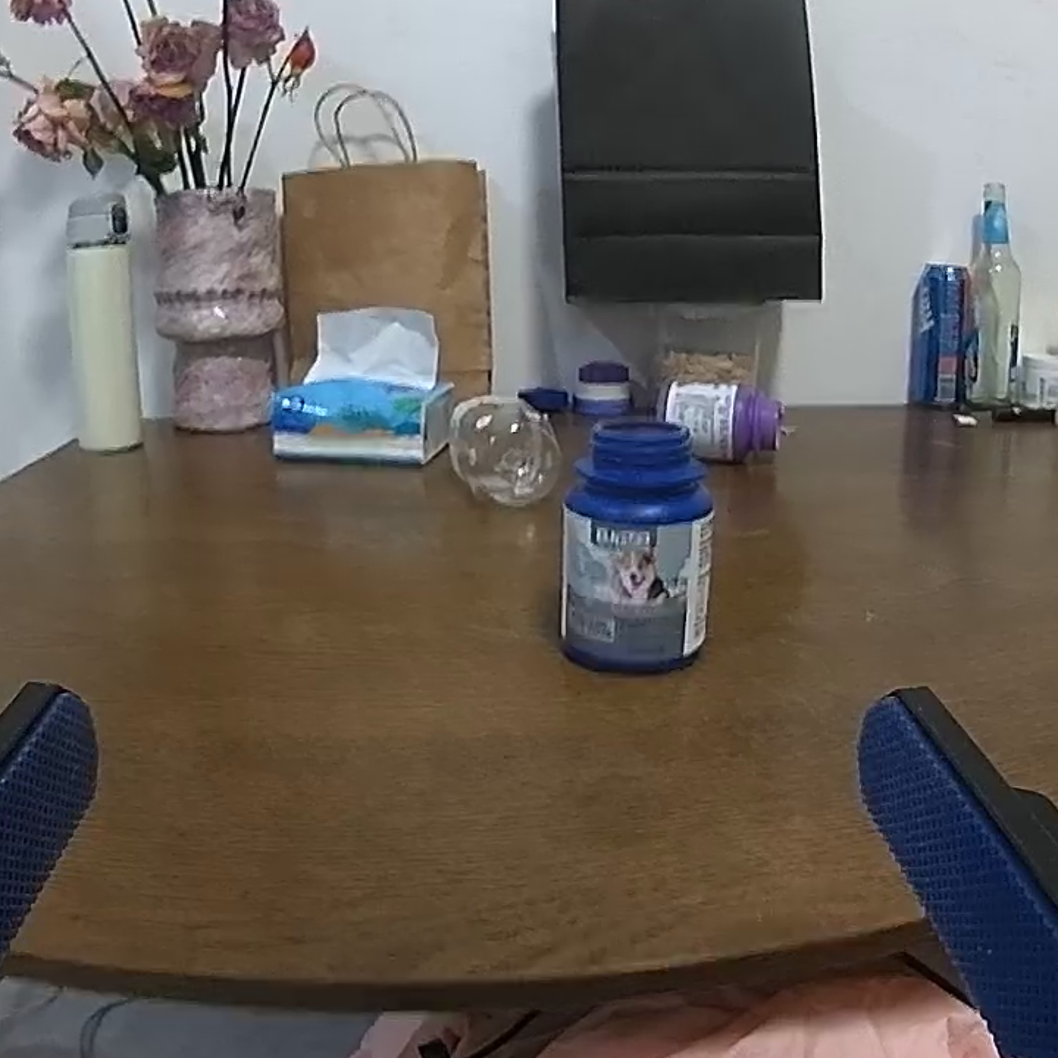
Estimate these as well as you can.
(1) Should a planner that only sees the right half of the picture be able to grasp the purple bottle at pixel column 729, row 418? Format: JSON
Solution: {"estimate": "yes"}
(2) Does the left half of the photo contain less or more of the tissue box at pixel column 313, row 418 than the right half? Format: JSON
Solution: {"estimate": "more"}
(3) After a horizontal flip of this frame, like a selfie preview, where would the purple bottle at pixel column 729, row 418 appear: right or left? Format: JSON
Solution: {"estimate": "left"}
